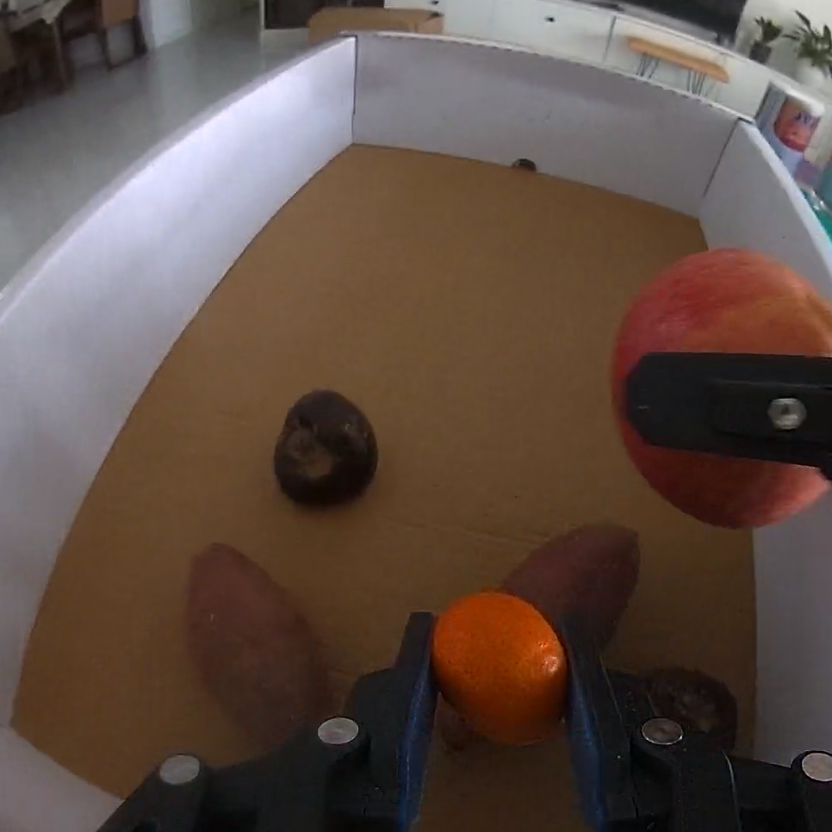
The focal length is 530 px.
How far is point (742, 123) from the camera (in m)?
0.27
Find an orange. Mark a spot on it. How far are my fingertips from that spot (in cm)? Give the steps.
Where the fingertips would meet: at (493, 632), depth ≈ 13.1 cm
Orange: at (499, 655), depth ≈ 9.8 cm
Ahead = object depth - fingertip depth = 9.8 - 13.1 = -3.3 cm
Right of the fingertips ≈ 0.1 cm
Down from the fingertips ≈ -0.4 cm
Distance = sqrt(ahead^2 + right^2 + down^2) = sqrt((-3.3)^2 + 0.1^2 + (-0.4)^2) = 3.3 cm
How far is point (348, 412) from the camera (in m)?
0.19
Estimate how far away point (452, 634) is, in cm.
10.2
